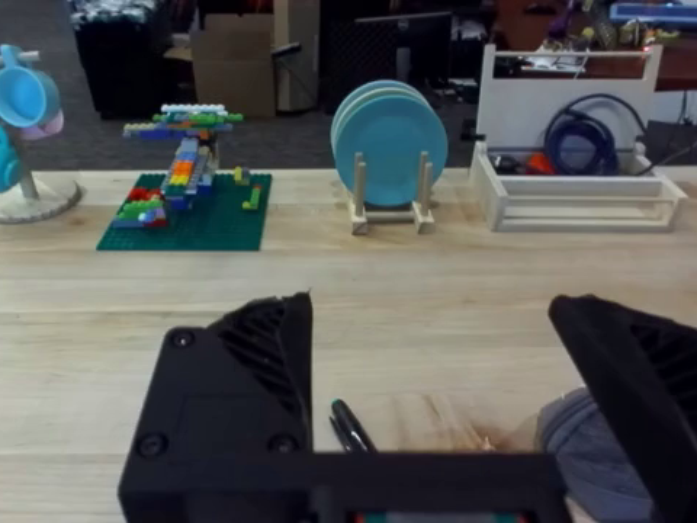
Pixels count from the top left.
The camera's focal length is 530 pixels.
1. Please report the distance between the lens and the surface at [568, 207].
Roughly 57.3 cm from the viewpoint.
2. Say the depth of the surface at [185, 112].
53.6 cm from the camera.
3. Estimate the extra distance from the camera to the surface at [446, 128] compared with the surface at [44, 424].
It's 254.2 cm deeper.
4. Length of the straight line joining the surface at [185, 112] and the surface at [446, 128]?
Looks like 250.7 cm.
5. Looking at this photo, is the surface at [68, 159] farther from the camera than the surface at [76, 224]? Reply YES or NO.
YES
